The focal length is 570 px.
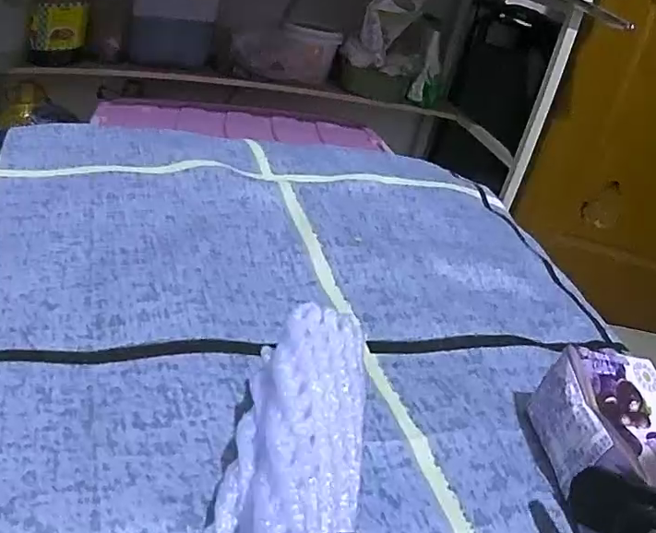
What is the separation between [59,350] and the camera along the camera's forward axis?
0.609 feet

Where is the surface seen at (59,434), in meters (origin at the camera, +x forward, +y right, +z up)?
(0.155, -0.083, -0.049)

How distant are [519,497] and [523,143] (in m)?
0.882

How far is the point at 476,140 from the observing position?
1.150 meters

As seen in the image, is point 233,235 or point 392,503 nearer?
point 392,503

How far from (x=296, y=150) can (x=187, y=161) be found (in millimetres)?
83

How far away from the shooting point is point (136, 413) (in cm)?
17.0

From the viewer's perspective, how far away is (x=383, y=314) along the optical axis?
0.818ft

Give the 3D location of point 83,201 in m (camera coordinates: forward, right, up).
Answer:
(0.275, -0.124, 0.038)

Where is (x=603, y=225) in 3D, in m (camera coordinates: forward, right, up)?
(1.237, 0.648, 0.127)

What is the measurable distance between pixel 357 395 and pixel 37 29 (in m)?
1.059

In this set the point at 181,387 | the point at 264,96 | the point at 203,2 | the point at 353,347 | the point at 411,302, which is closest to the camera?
the point at 353,347

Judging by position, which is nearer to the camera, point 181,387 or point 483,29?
point 181,387

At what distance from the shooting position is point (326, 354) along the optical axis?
15.5cm

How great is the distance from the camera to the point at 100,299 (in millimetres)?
214

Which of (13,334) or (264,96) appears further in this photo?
(264,96)

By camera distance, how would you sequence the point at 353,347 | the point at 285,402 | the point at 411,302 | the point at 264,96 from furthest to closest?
the point at 264,96
the point at 411,302
the point at 353,347
the point at 285,402

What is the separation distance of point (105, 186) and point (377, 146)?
832 millimetres

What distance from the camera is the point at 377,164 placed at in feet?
1.306

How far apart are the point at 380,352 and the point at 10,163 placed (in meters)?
0.240

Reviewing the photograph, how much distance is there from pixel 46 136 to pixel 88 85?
0.813 m

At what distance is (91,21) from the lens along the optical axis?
96.7 centimetres

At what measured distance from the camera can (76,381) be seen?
175 millimetres
